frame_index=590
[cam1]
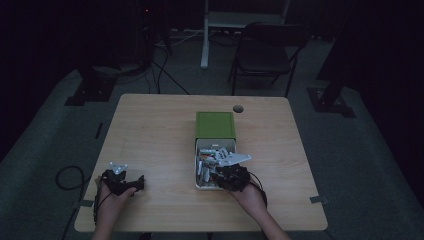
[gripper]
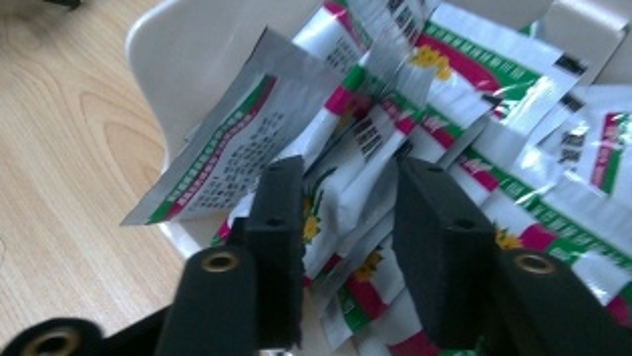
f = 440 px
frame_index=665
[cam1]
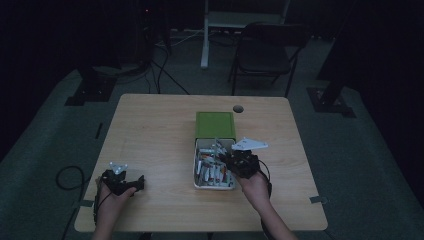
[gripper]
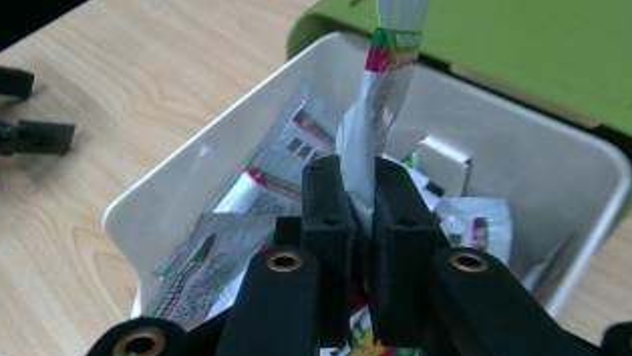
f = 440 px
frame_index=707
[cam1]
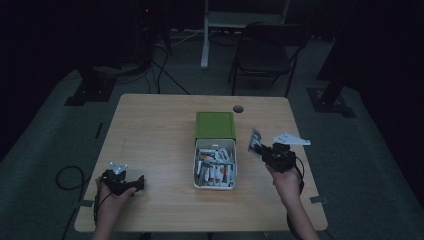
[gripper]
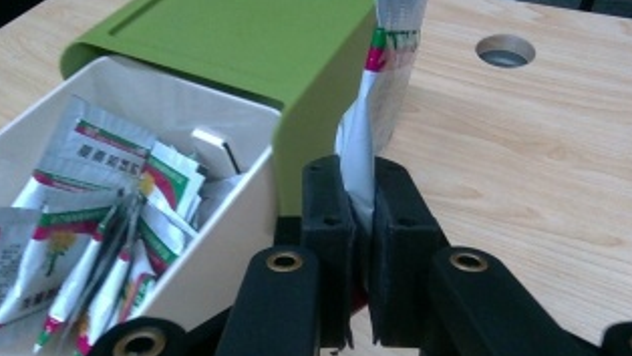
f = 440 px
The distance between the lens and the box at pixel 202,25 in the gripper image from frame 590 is 12.3 cm.
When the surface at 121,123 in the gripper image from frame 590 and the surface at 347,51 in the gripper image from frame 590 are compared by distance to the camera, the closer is the surface at 347,51 in the gripper image from frame 590.
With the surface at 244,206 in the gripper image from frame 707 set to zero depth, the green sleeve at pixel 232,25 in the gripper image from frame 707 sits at 5.0 cm.
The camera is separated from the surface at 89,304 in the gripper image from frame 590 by 18.7 cm.
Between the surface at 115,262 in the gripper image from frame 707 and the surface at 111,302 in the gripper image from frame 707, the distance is 2.2 cm.
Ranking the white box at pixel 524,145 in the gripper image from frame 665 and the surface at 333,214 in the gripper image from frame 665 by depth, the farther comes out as the white box at pixel 524,145 in the gripper image from frame 665.
